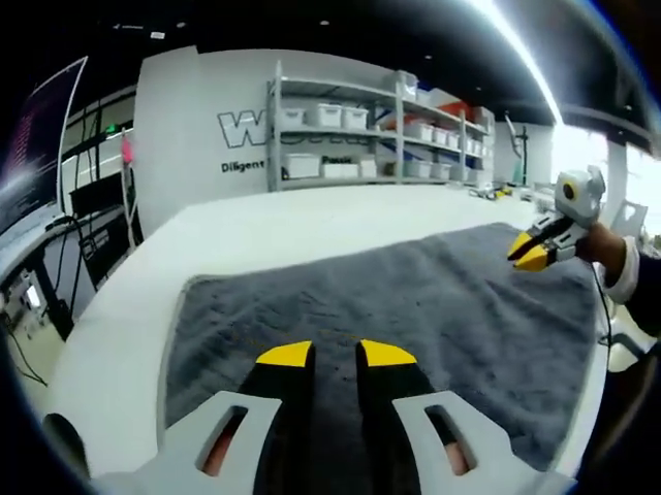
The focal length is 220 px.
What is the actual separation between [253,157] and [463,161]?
11.020 ft

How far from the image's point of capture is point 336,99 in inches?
96.90

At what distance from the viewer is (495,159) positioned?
160.07 inches

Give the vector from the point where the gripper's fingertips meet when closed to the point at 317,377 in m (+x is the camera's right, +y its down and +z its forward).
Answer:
(-0.009, 0.038, 0.004)

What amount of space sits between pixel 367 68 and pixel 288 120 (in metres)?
1.764

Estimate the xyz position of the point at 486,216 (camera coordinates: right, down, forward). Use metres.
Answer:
(0.499, -0.102, 0.586)

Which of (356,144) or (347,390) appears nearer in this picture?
(347,390)

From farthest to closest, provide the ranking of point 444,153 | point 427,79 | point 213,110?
point 444,153 → point 427,79 → point 213,110

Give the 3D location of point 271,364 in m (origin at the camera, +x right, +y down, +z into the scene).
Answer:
(-0.027, 0.050, 0.081)

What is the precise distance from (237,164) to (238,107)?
729 mm

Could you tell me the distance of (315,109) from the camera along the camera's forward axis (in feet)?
6.436

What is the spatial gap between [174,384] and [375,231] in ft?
1.296

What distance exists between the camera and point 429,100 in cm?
249.6

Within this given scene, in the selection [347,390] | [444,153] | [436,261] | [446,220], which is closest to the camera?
[347,390]

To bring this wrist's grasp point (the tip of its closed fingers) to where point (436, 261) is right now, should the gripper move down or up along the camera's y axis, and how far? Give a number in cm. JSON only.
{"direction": "up", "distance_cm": 3.0}

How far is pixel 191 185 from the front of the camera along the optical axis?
2.140 metres

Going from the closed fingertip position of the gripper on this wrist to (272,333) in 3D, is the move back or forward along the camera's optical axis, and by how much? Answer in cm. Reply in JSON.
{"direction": "forward", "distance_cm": 4.2}

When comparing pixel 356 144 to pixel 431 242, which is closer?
pixel 431 242

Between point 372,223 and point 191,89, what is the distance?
9.392 ft

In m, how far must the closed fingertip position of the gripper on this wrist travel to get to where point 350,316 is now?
0.070

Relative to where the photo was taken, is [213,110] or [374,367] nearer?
[374,367]

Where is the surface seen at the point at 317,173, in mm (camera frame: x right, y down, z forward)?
(-199, -849, 2432)

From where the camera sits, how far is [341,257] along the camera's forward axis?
31.2 cm

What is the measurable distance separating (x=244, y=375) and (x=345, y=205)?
23.18 inches

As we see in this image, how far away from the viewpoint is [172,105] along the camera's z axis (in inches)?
65.25

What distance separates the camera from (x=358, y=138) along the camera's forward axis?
282.7 centimetres

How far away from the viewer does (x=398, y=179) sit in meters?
2.631
